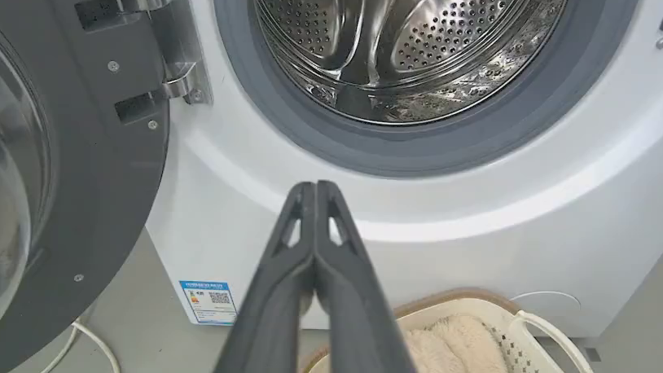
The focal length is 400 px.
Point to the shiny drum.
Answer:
[445,15]

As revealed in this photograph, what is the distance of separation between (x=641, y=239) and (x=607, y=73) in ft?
0.688

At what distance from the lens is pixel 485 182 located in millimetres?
425

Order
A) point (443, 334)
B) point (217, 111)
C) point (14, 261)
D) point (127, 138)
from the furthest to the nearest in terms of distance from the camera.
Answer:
1. point (443, 334)
2. point (217, 111)
3. point (127, 138)
4. point (14, 261)

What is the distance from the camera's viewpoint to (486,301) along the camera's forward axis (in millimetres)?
501

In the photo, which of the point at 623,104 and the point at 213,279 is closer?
the point at 623,104

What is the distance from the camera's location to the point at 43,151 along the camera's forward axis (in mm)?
282

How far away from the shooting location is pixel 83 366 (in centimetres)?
61.4

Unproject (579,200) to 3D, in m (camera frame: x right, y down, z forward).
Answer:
(0.254, 0.015, 0.407)

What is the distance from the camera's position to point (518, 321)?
0.483 metres

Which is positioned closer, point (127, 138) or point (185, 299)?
point (127, 138)

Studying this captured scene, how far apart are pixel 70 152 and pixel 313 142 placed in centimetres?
21.4

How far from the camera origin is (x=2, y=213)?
219 millimetres

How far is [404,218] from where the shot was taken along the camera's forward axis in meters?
0.464

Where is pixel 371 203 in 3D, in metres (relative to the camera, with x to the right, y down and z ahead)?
(0.043, 0.020, 0.455)

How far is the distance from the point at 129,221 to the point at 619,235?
50.8cm

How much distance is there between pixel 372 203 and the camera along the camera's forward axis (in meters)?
0.454

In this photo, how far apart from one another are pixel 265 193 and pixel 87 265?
183 millimetres
